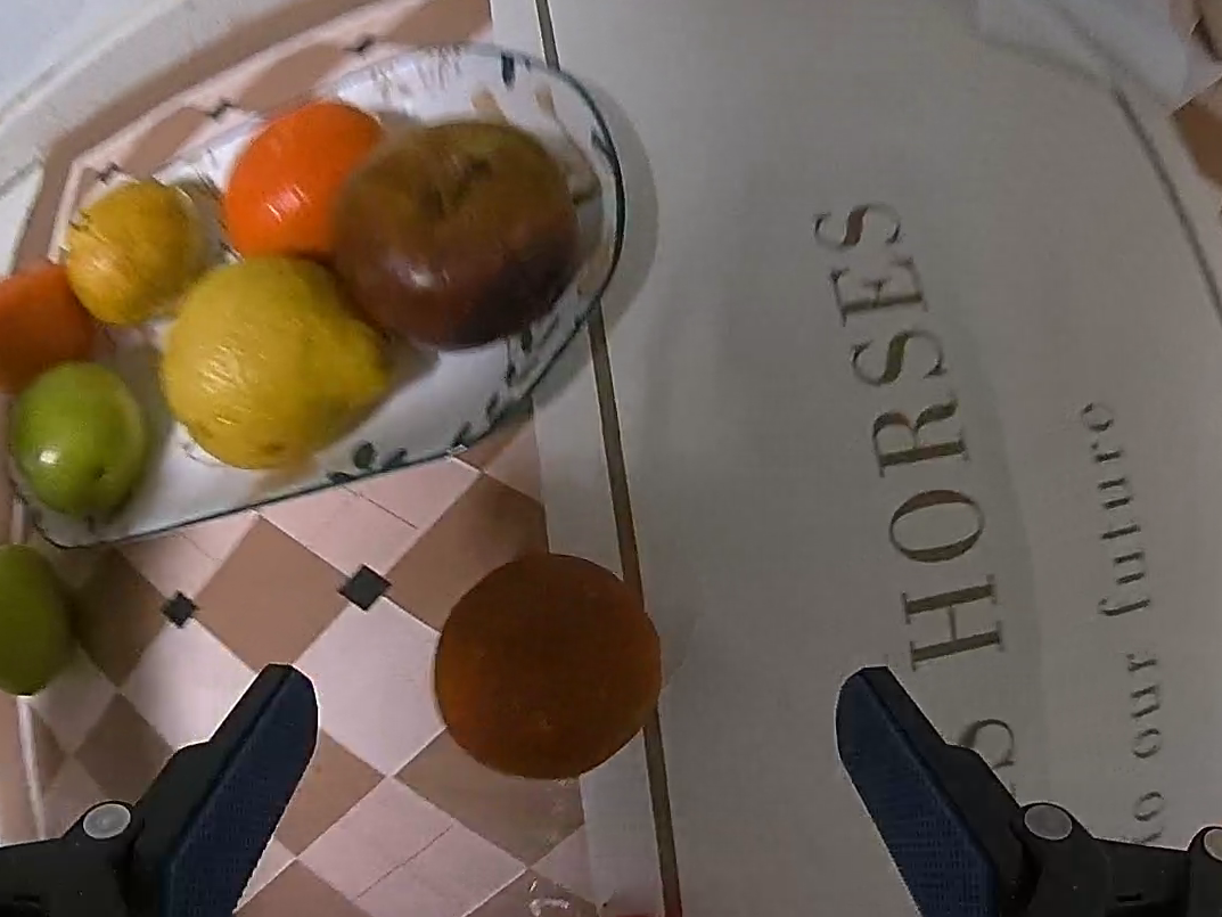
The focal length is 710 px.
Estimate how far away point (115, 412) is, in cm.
21.0
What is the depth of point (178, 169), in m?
0.243
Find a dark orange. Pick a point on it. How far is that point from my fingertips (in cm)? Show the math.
Where the fingertips would meet: pixel (580, 672), depth ≈ 12.9 cm
Dark orange: pixel (550, 654), depth ≈ 14.8 cm
Forward = object depth − fingertip depth = 14.8 − 12.9 = 1.9 cm
Right of the fingertips ≈ -0.6 cm
Down from the fingertips ≈ 0.1 cm
Distance = √(forward² + right² + down²) = √(1.9² + (-0.6)² + 0.1²) = 2.0 cm
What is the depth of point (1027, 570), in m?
0.170
